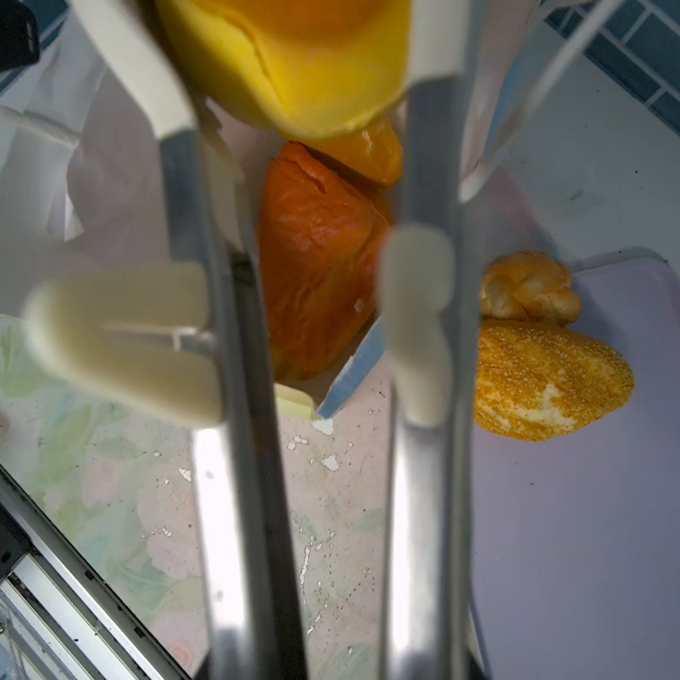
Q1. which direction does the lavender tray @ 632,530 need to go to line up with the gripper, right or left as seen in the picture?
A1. left

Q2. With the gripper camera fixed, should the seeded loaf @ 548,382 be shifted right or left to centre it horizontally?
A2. left

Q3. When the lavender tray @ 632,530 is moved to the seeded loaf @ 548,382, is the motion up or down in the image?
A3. up

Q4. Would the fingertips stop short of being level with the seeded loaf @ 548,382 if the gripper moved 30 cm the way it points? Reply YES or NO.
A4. NO.

